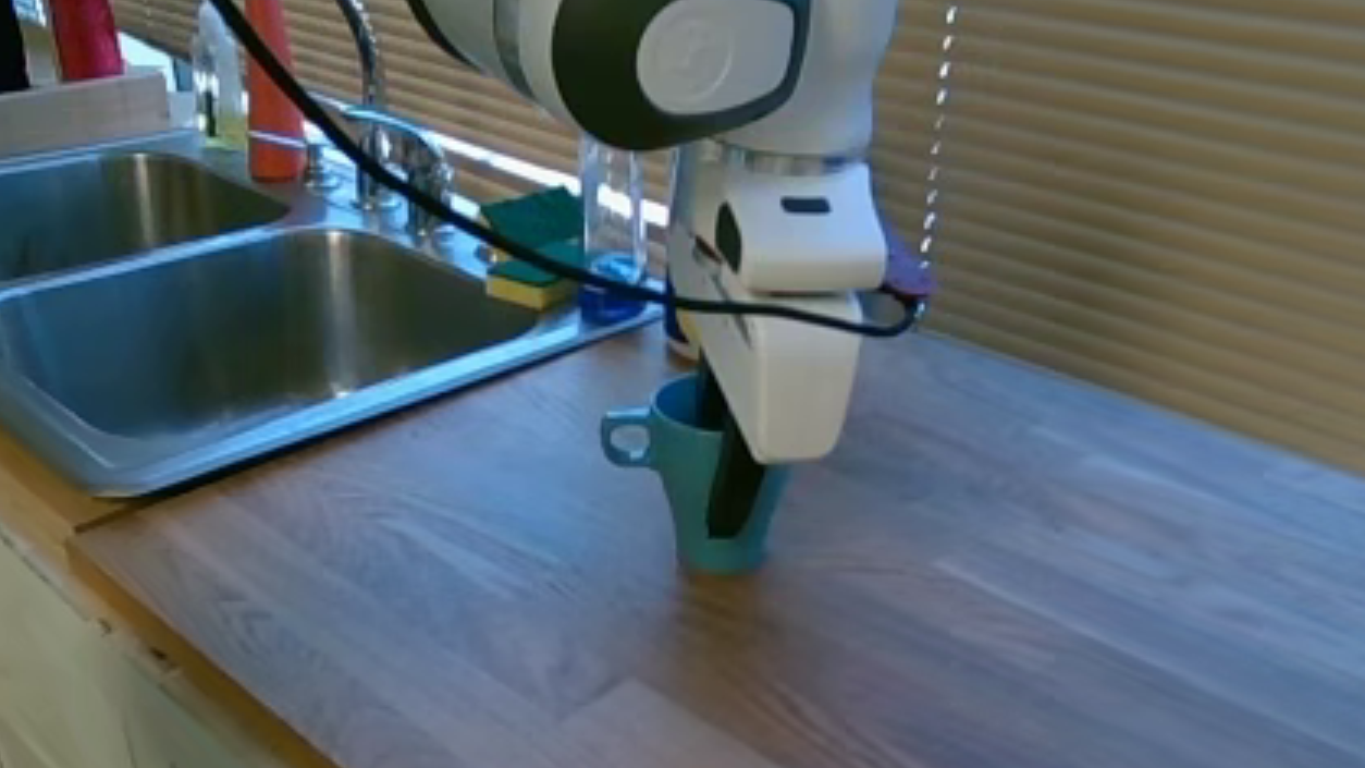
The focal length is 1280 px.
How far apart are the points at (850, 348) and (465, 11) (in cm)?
20.8
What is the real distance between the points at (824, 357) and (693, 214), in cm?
9.1
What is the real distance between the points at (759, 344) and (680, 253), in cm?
17.2
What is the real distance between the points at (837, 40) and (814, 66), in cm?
1.3
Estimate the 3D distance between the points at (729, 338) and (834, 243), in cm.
8.4
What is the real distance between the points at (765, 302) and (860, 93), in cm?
9.9
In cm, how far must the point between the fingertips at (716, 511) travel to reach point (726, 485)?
5.3
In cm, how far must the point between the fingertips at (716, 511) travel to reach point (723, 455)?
6.4
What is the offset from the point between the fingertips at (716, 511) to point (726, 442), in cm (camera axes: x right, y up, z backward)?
0.1, 3.2, 6.5
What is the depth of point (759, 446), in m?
0.564
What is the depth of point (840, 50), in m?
0.522
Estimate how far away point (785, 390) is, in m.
0.549
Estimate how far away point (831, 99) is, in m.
0.537
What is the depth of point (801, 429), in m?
0.561
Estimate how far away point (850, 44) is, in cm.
52.1
